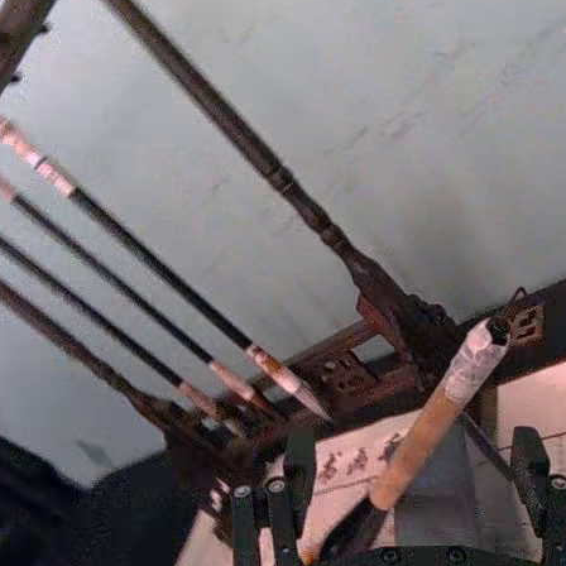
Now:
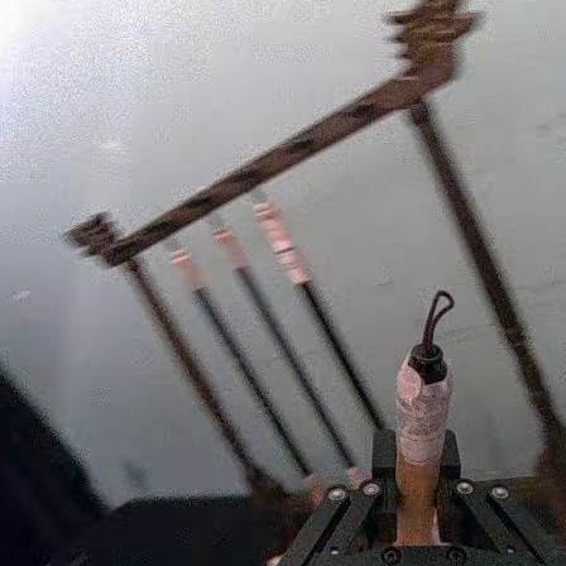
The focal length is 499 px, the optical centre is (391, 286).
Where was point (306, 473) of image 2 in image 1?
[178, 380]
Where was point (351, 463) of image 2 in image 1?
[210, 357]
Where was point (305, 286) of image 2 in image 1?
[79, 192]
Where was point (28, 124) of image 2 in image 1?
out of view
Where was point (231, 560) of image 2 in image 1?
[185, 491]
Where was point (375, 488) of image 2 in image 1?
on the gripper
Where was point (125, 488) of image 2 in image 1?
[91, 466]
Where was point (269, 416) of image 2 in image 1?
[119, 337]
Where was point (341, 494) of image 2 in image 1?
on the gripper
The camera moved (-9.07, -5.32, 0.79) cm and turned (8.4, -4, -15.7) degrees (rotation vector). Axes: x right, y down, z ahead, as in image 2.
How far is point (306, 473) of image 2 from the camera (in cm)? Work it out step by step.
In image 1: (178, 380)
Lens distortion: small
With the camera's turn undone = (178, 380) rotated by (-8.4, 4, 15.7) degrees = (185, 396)
Disparity in x = 185 - 306 = -121 px
Pixels from centre = 185 - 391 = -206 px
Depth = (focal length × move right - pixels from centre × move ahead) / disparity = (499 × (-9.07) - (-206) × 0.79) / (-121) = (-4525.93 - (-162.74)) / (-121) = -4363.19 / (-121) = 36.1 cm
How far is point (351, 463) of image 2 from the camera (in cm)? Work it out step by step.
In image 1: (210, 357)
Lens distortion: small
With the camera's turn undone = (210, 357) rotated by (-8.4, 4, 15.7) degrees = (222, 382)
Disparity in x = 222 - 351 = -129 px
Pixels from centre = 222 - 391 = -169 px
Depth = (focal length × move right - pixels from centre × move ahead) / disparity = (499 × (-9.07) - (-169) × 0.79) / (-129) = (-4525.93 - (-133.51)) / (-129) = -4392.42 / (-129) = 34.0 cm
